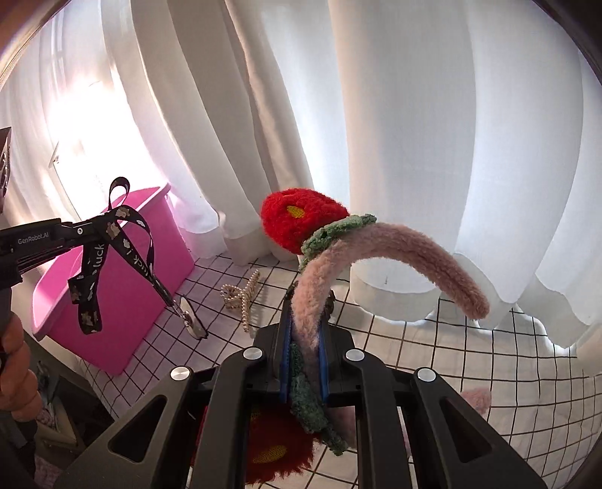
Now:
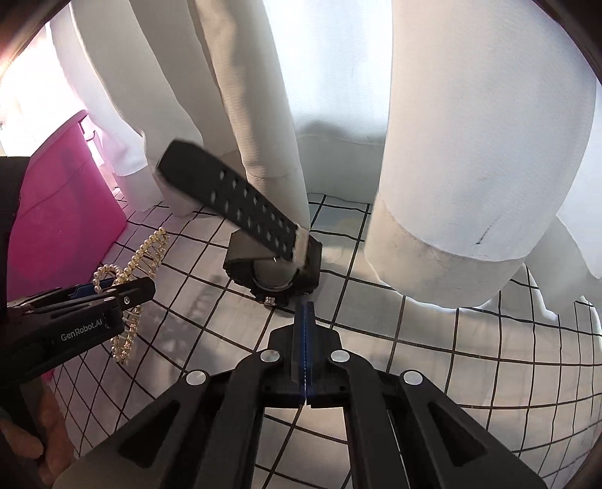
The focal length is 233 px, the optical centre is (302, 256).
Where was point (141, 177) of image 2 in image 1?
[210, 235]
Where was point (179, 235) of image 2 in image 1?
[241, 278]
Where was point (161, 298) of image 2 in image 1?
[234, 315]
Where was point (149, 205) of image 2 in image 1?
[212, 255]
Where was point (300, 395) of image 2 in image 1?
on the gripper
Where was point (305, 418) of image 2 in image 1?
hidden
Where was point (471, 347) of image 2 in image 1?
[413, 340]
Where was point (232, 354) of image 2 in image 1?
hidden
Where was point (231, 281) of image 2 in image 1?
[280, 305]
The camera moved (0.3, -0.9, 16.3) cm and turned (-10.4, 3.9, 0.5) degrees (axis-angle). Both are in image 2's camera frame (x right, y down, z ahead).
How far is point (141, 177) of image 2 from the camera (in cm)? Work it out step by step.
Same point in image 1: (210, 235)
Lens distortion: too large to triangulate
Depth by eye: about 24.3 cm
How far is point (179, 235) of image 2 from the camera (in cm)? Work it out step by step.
Same point in image 1: (241, 278)
Lens distortion: too large to triangulate
Depth by eye: about 23.4 cm
